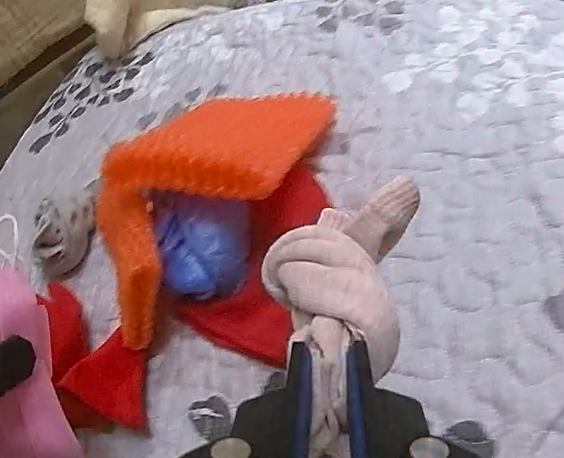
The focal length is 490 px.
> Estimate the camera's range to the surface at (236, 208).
25.6 centimetres.
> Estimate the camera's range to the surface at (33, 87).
181.4 centimetres.
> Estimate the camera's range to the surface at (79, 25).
57.0 centimetres.
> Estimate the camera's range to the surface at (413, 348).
22.0 centimetres.
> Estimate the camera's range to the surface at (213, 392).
23.9 centimetres.
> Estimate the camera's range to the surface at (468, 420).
18.9 centimetres.
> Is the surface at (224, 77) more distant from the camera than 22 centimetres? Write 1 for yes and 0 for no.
1
